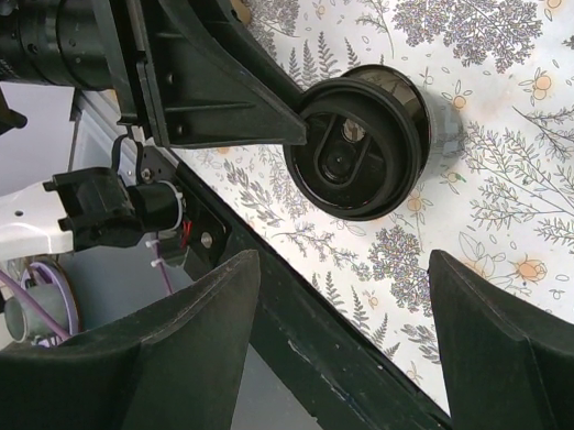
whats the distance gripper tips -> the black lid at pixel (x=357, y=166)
approximately 4.4 in
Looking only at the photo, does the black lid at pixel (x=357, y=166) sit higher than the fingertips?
yes
